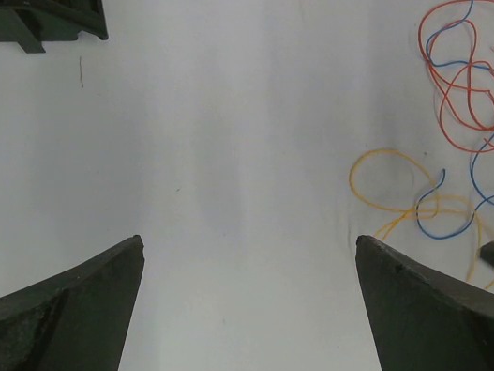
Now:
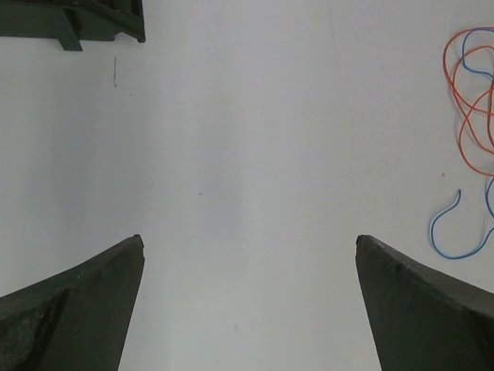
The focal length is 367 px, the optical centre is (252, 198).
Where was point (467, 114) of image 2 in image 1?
[445, 91]
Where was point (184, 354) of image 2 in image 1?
[173, 352]
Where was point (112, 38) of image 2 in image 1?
[75, 38]
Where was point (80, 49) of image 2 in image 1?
[42, 51]
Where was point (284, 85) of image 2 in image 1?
[257, 73]
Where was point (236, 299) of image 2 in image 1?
[222, 293]
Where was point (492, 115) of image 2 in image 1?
[472, 90]
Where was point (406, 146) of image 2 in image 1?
[386, 127]
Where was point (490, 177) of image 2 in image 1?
[474, 153]
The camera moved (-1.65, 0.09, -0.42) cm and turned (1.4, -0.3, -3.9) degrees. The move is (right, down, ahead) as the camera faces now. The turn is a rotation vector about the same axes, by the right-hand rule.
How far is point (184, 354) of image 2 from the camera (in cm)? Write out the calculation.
In image 1: (173, 352)
Lens distortion: small
With the camera's turn undone = (173, 352) rotated by (-1.4, 0.3, 3.9) degrees = (164, 357)
Shift in x = 164 − 184 = -20 px
Pixels from centre = 164 − 252 = -88 px
Depth = (focal length × move right − pixels from centre × move ahead) ÷ shift = (367 × (-1.65) − (-88) × (-0.42)) ÷ (-20) = (-605.55 − 36.96) ÷ (-20) = -642.51 ÷ (-20) = 32.1 cm
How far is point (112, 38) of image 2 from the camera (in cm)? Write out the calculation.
In image 1: (75, 38)
Lens distortion: small
With the camera's turn undone = (75, 38) rotated by (-1.4, 0.3, 3.9) degrees = (90, 38)
Shift in x = 90 − 112 = -22 px
Pixels from centre = 90 − 252 = -162 px
Depth = (focal length × move right − pixels from centre × move ahead) ÷ shift = (367 × (-1.65) − (-162) × (-0.42)) ÷ (-22) = (-605.55 − 68.04) ÷ (-22) = -673.59 ÷ (-22) = 30.6 cm
